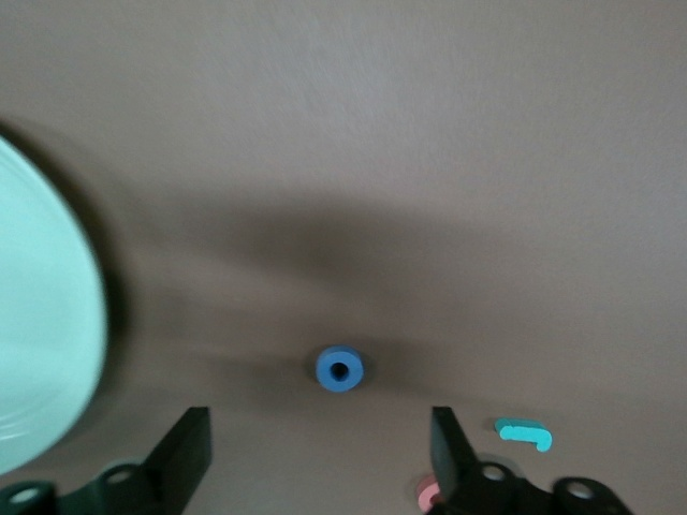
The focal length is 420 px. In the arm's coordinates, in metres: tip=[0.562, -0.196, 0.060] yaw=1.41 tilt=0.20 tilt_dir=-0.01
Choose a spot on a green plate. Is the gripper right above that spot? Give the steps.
Green plate: at (54, 319)
Where the gripper would land: (323, 341)
Gap right in the picture ≈ -0.136 m
Gap up in the picture ≈ 0.021 m
Picture right, in the arm's axes = (cos(yaw), sin(yaw)) = (cos(1.41), sin(1.41)) = (0.160, 0.987)
Picture up, in the arm's axes = (-sin(yaw), cos(yaw)) = (-0.987, 0.160)
Move = gap right × picture right + gap up × picture up = -0.136 × (0.160, 0.987) + 0.021 × (-0.987, 0.160) = (-0.042, -0.131) m
Target = tip + move = (0.562, -0.196) + (-0.042, -0.131) = (0.520, -0.327) m
Distance to move = √((-0.042)² + (-0.131)²) = 0.138 m
Lined up (within 0.02 m)? 0.138 ≥ 0.02, so no
